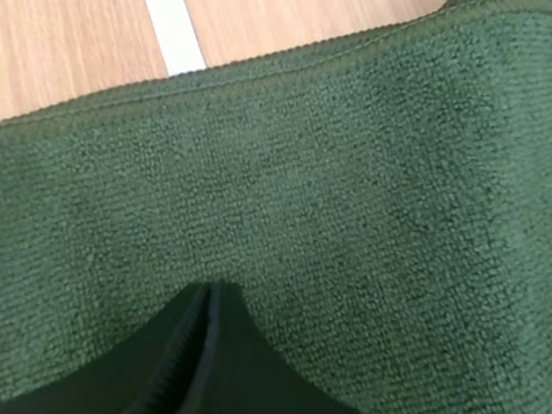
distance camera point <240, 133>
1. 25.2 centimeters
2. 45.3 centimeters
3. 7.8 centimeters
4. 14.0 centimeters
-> 4
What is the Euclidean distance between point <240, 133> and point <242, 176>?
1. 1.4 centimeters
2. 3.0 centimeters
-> 1
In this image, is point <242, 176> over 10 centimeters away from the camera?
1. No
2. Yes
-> 2
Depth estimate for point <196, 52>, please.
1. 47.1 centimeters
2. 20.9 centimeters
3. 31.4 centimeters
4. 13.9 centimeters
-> 4
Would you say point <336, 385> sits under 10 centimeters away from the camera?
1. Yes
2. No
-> 2
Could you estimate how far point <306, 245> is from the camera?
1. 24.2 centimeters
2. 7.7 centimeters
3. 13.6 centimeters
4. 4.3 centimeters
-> 3
